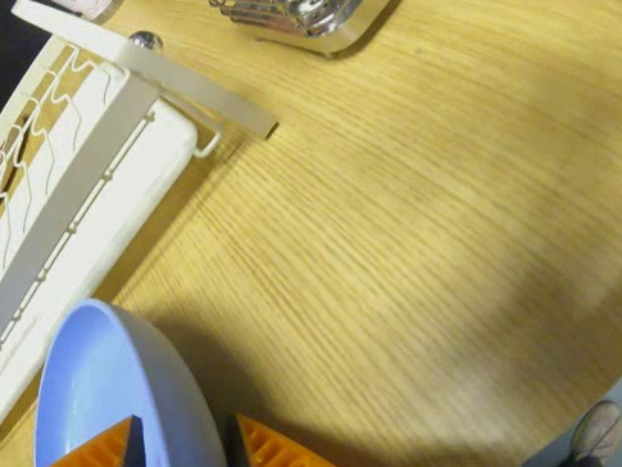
Prompt: Please determine whether the spot at pixel (253, 213) is closer to the camera than the spot at pixel (458, 298). Format: JSON
Response: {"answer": false}

Prompt: distance from camera to the spot at pixel (417, 240), in centimetres? Format: JSON
Response: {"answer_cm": 13.2}

Prompt: dist the round wooden table at pixel (471, 198) to the spot at pixel (417, 240), in centimetres? Format: JSON
Response: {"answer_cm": 2.4}

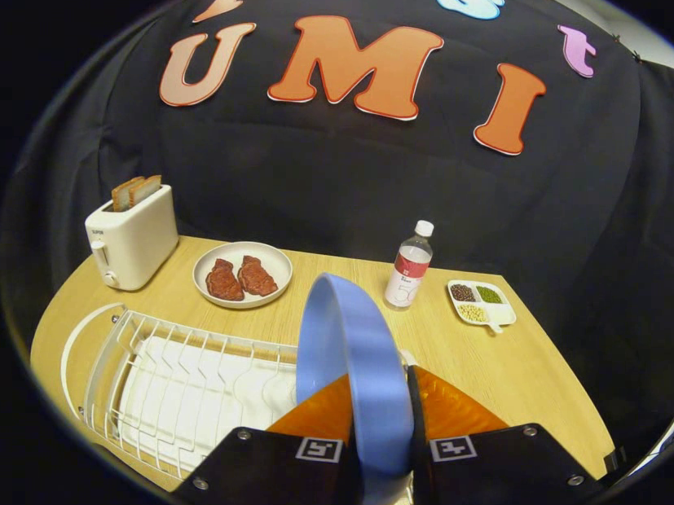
Prompt: Please determine whether the white dish rack at pixel (182, 380) is closer to the camera than the bottle at pixel (411, 266). Format: JSON
Response: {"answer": true}

Prompt: distance from camera to the blue plate at pixel (354, 364), in centimetres? Format: JSON
Response: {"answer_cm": 9.9}

Prompt: dist the blue plate at pixel (354, 364) to the spot at pixel (500, 207), in centimetres? Format: JSON
Response: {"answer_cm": 66.0}

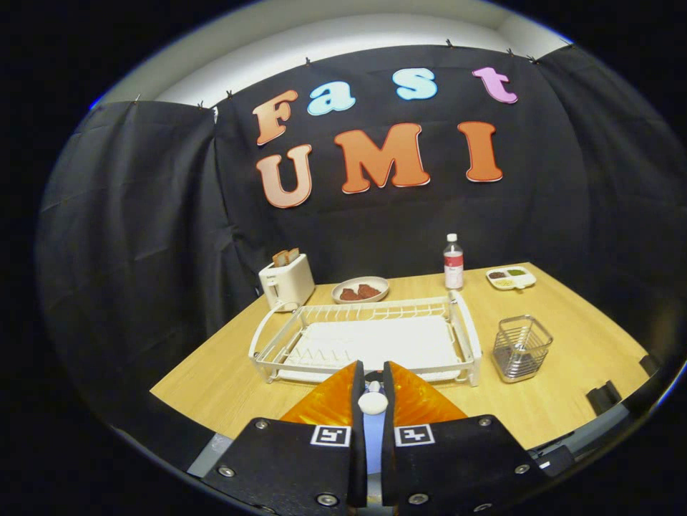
Prompt: Please determine whether the spot at pixel (562, 194) is closer to the camera than the spot at pixel (277, 339). Format: JSON
Response: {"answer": false}

Prompt: distance from camera to the spot at pixel (212, 244), in centimetres? Format: JSON
Response: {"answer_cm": 98.4}

Prompt: dist the spot at pixel (242, 200) to the spot at pixel (212, 244), in centimetres? Format: JSON
Response: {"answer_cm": 27.1}

